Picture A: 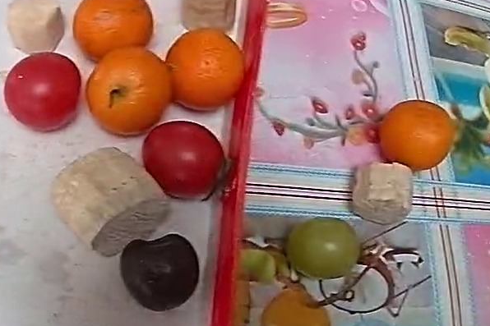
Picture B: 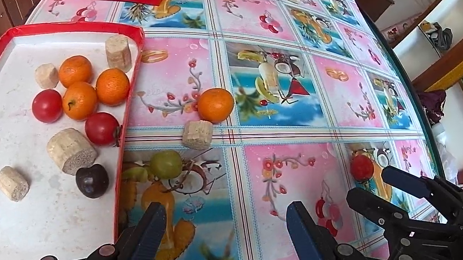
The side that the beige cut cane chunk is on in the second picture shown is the left.
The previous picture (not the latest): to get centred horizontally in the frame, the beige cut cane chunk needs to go left.
